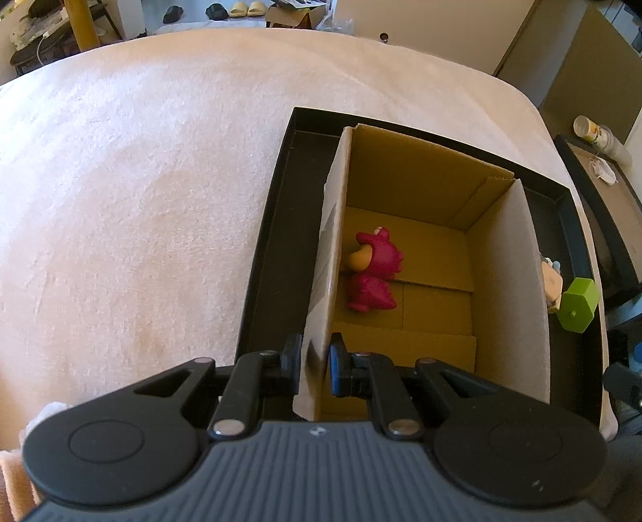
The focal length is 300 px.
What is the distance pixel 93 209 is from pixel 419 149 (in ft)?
1.05

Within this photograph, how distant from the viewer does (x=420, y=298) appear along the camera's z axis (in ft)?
0.80

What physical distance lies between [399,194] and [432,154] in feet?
0.17

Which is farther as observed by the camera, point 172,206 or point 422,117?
point 422,117

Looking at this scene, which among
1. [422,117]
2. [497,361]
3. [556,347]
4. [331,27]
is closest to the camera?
[497,361]

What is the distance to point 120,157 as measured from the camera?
0.28 meters

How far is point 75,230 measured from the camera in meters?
0.23

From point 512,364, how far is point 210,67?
0.52 metres

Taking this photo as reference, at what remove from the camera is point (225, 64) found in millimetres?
364

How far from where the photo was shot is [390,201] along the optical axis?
0.830ft

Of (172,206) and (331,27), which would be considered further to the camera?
(331,27)

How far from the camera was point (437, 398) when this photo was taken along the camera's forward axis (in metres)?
0.07

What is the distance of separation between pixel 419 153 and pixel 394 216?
0.07 meters

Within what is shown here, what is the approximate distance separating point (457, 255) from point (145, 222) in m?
0.30

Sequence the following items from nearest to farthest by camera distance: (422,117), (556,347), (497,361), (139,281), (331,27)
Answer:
(497,361) < (139,281) < (556,347) < (422,117) < (331,27)

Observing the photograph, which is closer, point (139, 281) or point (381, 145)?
point (381, 145)

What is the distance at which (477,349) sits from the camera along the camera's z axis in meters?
0.23

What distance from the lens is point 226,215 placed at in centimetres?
26.1

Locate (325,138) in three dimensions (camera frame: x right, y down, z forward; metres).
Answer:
(0.008, -0.145, 0.311)

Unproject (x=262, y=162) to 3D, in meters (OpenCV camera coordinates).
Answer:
(-0.057, -0.109, 0.291)

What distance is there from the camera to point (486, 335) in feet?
0.72

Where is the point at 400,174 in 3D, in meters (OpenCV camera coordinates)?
(0.066, -0.075, 0.224)
